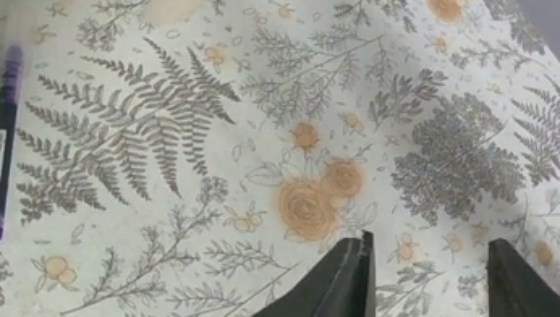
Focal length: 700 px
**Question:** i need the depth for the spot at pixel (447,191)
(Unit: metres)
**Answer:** 0.527

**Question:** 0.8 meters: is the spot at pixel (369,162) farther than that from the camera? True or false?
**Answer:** false

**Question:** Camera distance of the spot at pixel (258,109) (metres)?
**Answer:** 0.486

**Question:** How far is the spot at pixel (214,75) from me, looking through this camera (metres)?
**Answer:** 0.484

